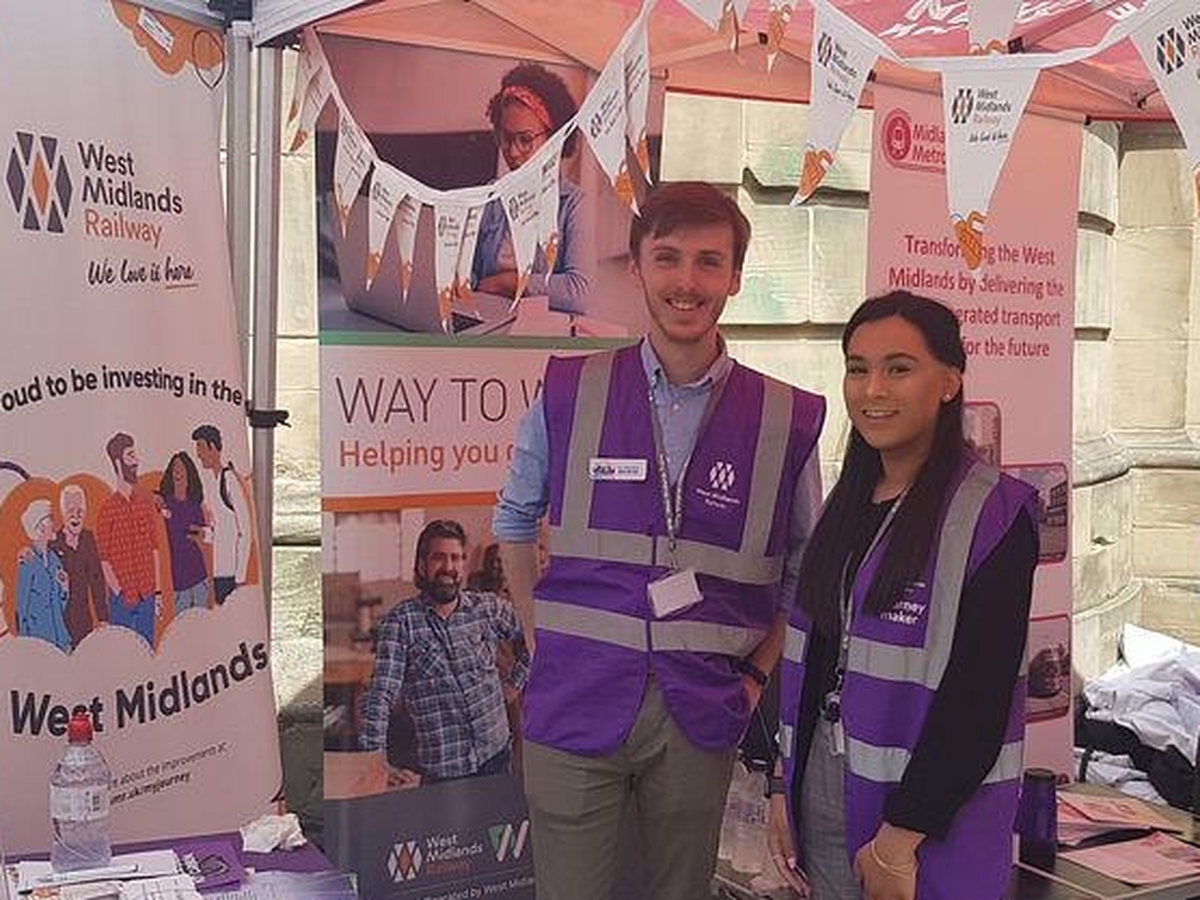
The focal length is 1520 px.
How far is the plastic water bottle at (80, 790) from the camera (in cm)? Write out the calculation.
Edges: (78, 706), (78, 871)
True span ~ 25.0 cm
Span in the image = 871 - 706 = 165 px
Distance = focal length * true span / span in the image = 1520 * 25.0 / 165 = 230.3 cm
